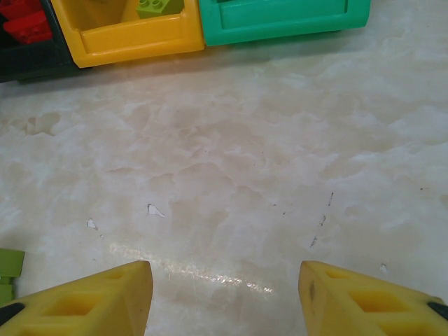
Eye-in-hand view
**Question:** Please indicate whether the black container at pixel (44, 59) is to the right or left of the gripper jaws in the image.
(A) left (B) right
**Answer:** A

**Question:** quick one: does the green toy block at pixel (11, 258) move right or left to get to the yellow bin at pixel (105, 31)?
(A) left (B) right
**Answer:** B

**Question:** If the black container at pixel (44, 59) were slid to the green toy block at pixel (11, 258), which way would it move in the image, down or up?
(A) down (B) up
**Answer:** A

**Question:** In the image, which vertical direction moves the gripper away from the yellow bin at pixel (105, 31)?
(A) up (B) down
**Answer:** B

